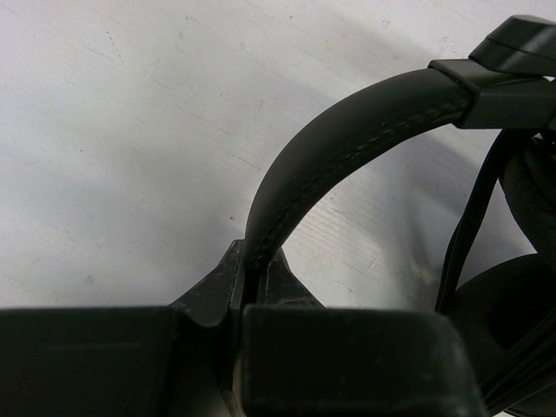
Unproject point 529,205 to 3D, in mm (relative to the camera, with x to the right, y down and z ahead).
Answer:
(85, -2, 111)

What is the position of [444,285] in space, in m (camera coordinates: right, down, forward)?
(0.088, 0.037, 0.171)

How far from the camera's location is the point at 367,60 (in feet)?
0.609

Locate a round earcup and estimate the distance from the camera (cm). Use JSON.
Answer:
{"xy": [517, 296], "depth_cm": 15.6}

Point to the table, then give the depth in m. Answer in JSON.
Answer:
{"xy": [131, 130], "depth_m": 0.168}

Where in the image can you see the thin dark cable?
(469, 226)

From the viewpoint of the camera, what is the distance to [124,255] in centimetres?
16.9

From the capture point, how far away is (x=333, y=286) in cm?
18.7

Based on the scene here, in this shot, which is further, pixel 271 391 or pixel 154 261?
pixel 154 261

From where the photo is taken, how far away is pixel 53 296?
16.5 centimetres

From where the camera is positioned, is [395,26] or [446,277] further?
[395,26]

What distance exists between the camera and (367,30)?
0.185 m

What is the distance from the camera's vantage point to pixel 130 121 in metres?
0.168

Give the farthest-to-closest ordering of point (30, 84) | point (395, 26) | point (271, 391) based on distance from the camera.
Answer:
point (395, 26) → point (30, 84) → point (271, 391)

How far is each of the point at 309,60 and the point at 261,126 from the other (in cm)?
4.4

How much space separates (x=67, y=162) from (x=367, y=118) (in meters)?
0.144

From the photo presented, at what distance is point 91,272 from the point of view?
16.7 cm

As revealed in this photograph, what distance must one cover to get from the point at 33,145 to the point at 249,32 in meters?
0.120

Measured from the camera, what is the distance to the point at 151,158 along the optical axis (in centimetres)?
17.0

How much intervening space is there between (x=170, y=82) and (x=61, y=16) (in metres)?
0.058
